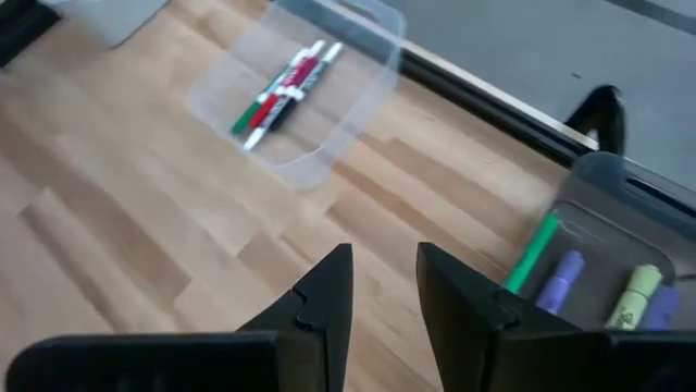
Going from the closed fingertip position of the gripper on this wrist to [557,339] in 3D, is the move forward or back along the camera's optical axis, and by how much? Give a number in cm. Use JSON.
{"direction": "back", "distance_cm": 6.6}

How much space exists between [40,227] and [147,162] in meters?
0.140

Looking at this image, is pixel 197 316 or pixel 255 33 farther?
pixel 255 33

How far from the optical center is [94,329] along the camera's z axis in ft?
1.162

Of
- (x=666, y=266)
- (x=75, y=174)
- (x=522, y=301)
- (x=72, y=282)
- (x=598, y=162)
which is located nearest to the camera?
(x=522, y=301)

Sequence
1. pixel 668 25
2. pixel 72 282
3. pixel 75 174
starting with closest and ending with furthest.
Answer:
pixel 72 282 → pixel 75 174 → pixel 668 25

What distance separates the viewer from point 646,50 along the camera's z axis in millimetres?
1366

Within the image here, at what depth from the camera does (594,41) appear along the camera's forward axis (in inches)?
55.36

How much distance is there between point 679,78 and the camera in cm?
130.9

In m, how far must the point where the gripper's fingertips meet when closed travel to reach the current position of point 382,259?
0.239

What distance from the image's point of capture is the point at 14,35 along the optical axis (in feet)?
1.626

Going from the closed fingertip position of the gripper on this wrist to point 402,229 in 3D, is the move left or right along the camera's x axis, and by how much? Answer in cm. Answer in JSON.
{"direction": "right", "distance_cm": 3.6}

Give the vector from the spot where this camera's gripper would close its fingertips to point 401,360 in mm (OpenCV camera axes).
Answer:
(30, 128, 203)

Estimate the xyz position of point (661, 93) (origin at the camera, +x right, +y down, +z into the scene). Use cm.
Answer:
(113.7, -38.4, 129.8)

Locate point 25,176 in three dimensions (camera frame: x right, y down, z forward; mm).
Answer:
(-406, -24, 428)

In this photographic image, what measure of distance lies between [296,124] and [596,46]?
1522mm

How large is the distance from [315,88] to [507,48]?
1313 millimetres

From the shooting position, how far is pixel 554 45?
4.662 ft

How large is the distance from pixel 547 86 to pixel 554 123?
3.909ft

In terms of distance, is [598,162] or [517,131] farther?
[517,131]

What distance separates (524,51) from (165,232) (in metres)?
1.513

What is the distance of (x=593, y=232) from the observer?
325 mm

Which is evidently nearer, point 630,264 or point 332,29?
point 630,264

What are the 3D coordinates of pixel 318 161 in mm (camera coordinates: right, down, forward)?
(-41, -38, 386)

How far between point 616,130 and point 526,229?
11.8 centimetres

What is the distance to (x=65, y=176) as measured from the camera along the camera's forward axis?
1.380 ft

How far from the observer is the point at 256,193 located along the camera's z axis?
383mm
